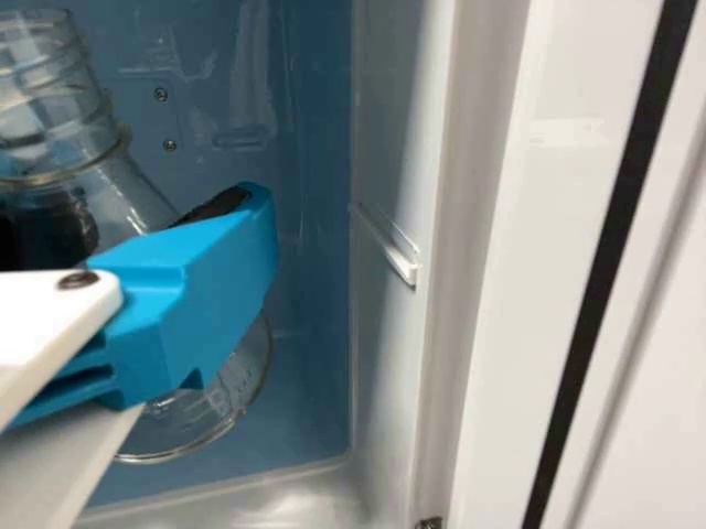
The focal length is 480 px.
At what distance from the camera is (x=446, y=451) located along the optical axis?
0.172m

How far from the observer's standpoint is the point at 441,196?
0.428 feet

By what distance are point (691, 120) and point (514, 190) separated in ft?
0.125

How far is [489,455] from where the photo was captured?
155mm

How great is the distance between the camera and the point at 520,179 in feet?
0.393

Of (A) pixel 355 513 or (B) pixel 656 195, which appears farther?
(A) pixel 355 513

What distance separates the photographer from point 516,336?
0.134m

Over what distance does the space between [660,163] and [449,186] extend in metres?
0.047

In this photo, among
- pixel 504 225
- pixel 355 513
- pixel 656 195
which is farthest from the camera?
pixel 355 513

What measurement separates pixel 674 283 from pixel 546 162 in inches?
1.51

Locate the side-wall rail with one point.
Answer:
[386, 244]

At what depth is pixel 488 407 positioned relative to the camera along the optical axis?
0.487 feet

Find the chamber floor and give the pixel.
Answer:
(303,380)

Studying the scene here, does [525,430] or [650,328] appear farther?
[525,430]

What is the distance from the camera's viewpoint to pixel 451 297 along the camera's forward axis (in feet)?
0.475

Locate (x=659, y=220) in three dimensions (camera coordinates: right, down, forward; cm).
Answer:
(6.6, -0.9, 10.3)

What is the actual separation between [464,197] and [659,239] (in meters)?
0.046

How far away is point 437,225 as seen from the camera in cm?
13.4

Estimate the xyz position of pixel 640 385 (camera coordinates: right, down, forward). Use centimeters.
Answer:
(7.1, 2.9, 11.7)
